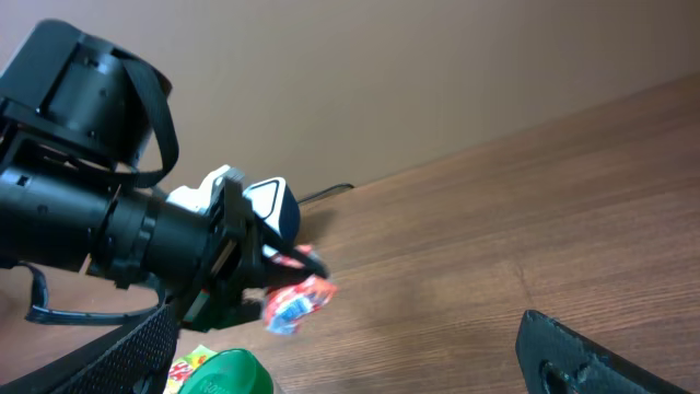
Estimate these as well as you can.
Prompt: to get to the green-lidded jar, which way does the gripper go and how far on each axis
a) 8cm left, 14cm up, 10cm forward
b) 8cm right, 14cm up, 10cm forward
c) 8cm right, 14cm down, 10cm forward
d) 8cm left, 14cm down, 10cm forward
Response: d) 8cm left, 14cm down, 10cm forward

